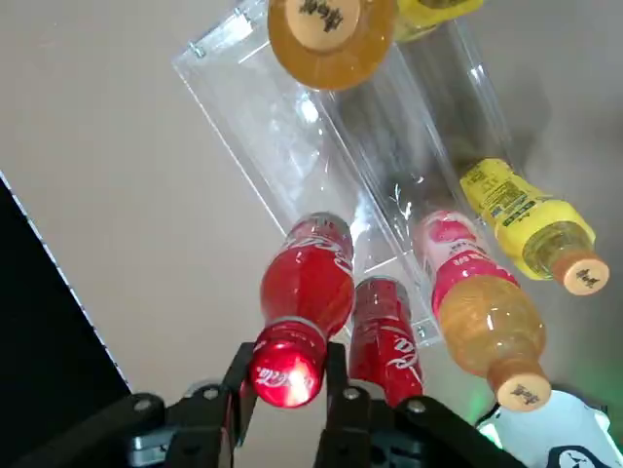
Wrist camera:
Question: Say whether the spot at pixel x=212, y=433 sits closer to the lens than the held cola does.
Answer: yes

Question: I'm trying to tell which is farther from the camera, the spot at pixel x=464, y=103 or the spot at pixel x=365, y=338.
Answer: the spot at pixel x=464, y=103

